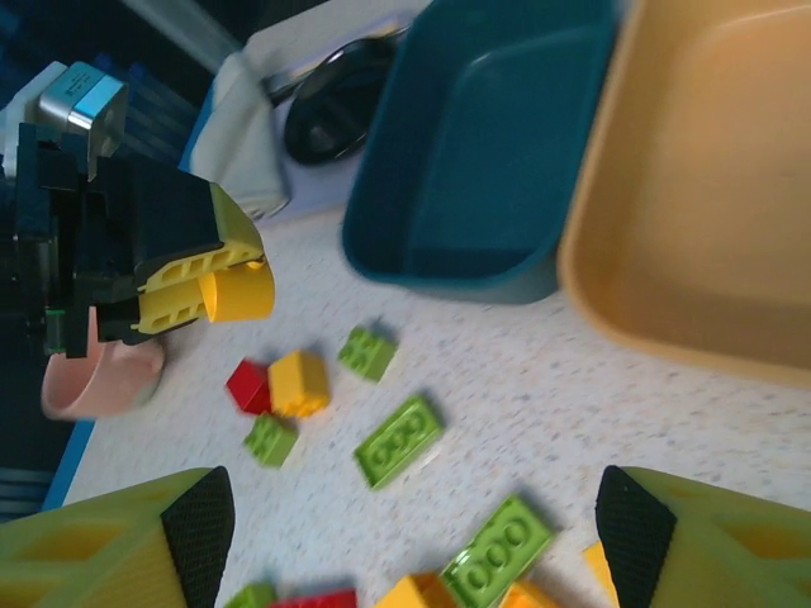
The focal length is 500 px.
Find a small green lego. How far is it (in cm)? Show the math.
Location: (513, 537)
Edge pixels: (474, 538), (517, 576)
Span in the image = √((517 − 474)² + (576 − 538)²) = 57 px
Real span ≈ 3.0 cm
Depth = focal length × real span ÷ span in the image = 500 × 3.0 ÷ 57 = 26.3 cm
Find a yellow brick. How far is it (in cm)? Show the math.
Location: (299, 385)
Edge pixels: (294, 352), (303, 416)
Span in the image = √((303 − 294)² + (416 − 352)²) = 65 px
Real span ≈ 5.1 cm
Depth = focal length × real span ÷ span in the image = 500 × 5.1 ÷ 65 = 39.2 cm
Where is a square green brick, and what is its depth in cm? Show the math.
Location: (271, 440)
Edge pixels: (251, 431), (289, 453)
Span in the image = √((289 − 251)² + (453 − 431)²) = 44 px
Real span ≈ 3.5 cm
Depth = focal length × real span ÷ span in the image = 500 × 3.5 ÷ 44 = 39.8 cm
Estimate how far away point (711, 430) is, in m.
0.242
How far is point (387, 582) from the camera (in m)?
0.310
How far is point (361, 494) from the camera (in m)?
0.344
